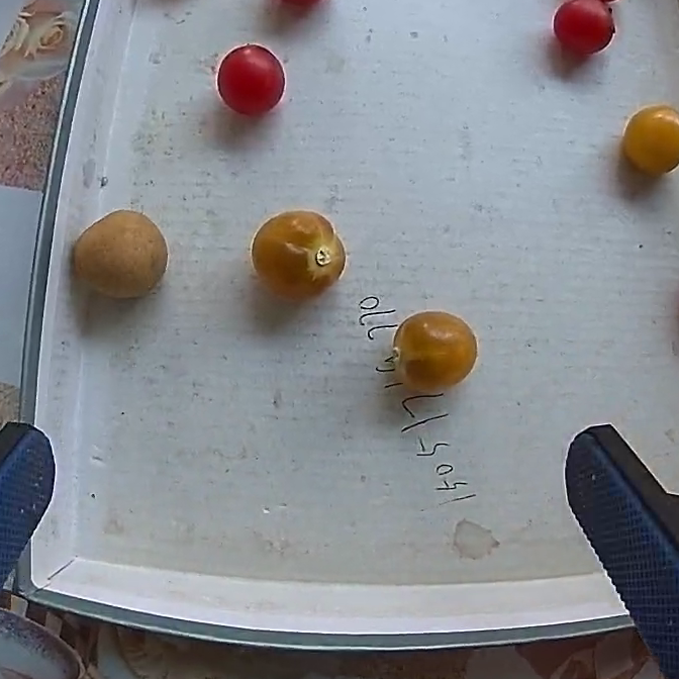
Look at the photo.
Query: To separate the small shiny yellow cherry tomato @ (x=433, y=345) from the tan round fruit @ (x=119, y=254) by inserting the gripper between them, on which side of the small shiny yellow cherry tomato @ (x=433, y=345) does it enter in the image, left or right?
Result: Left.
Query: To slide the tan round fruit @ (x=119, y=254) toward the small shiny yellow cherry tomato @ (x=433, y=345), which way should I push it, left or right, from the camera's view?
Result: Right.
